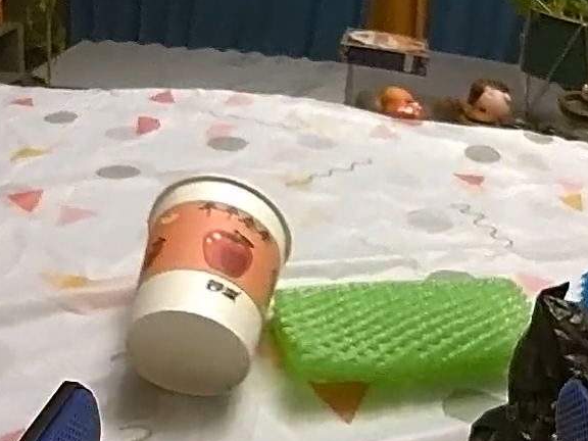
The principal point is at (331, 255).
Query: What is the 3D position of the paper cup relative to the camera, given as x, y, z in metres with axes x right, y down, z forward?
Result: (-0.046, 0.030, 0.234)
